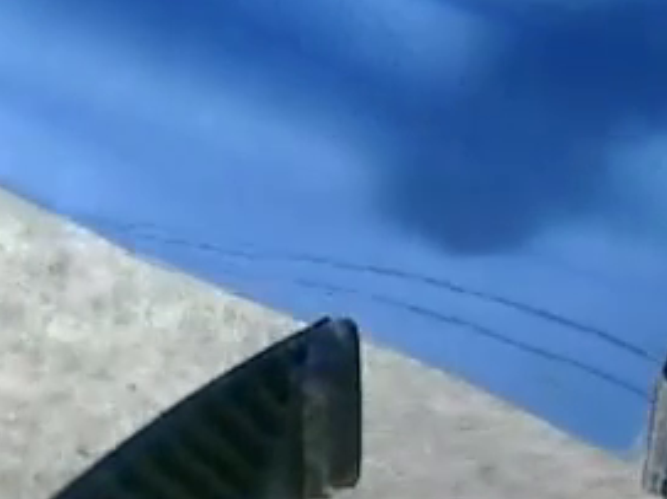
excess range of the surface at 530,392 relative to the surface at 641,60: 2 inches
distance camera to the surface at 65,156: 6 inches
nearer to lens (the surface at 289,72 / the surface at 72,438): The surface at 289,72
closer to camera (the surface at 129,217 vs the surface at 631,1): The surface at 631,1
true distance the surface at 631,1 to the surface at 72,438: 5 inches
